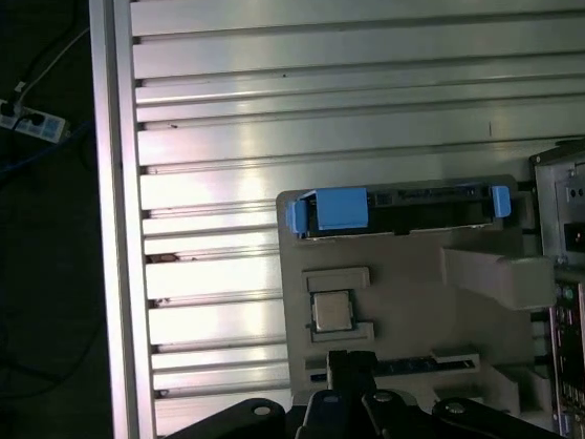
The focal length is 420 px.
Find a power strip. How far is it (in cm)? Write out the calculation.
Location: (50, 130)
Edges: (23, 134), (30, 109)
Apparent span = sqrt((30 - 23)**2 + (134 - 109)**2) = 26 px
Actual span ~ 7.5 cm
Depth = focal length * actual span / apparent span = 420 * 7.5 / 26 = 121.2 cm
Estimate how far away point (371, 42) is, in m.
0.385
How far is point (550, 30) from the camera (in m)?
0.389
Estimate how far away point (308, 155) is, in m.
0.380
